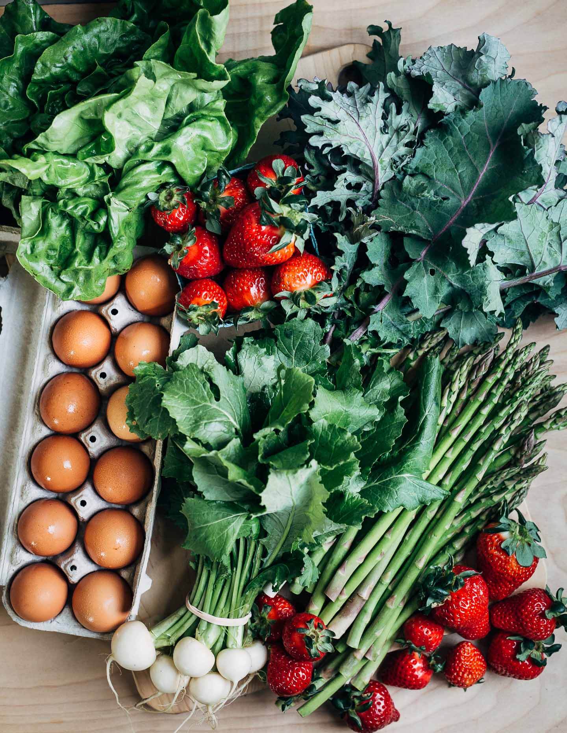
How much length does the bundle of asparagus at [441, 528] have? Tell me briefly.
Somewhere around 314 millimetres.
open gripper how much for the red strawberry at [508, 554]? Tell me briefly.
Just about 44 millimetres.
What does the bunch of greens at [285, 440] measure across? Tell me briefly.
About 188 millimetres.
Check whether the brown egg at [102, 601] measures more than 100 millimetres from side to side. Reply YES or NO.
NO
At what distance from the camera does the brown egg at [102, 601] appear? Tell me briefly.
Estimated at 640 millimetres.
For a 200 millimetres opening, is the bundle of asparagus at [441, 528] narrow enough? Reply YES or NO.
YES
